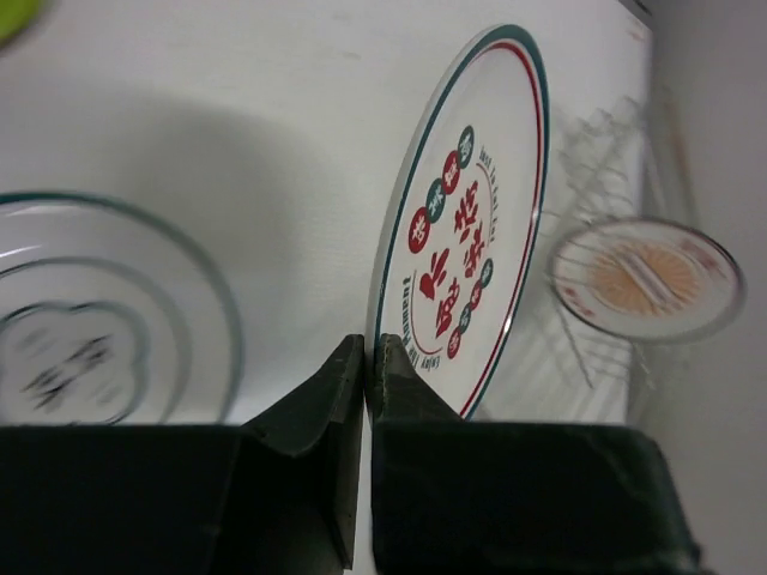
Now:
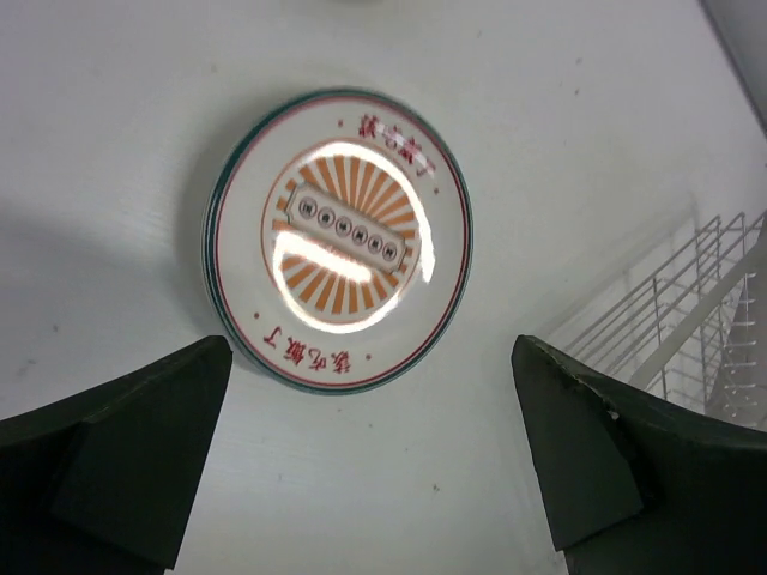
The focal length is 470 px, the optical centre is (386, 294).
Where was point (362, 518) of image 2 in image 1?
out of view
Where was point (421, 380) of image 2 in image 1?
hidden
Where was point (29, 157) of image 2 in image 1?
out of view
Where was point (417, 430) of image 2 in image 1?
hidden
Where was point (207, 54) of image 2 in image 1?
out of view
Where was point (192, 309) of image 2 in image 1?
out of view
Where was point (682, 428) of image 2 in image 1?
on the gripper
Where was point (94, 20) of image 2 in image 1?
out of view
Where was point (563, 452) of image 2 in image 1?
on the gripper
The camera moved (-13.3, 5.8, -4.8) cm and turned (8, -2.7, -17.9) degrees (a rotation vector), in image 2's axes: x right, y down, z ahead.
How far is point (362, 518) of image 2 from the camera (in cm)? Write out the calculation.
Same point in image 1: out of view, so can't triangulate
Depth by eye ≈ 34.3 cm
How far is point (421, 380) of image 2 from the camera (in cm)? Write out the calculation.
Same point in image 1: hidden, so can't triangulate
Depth by eye ≈ 35.7 cm
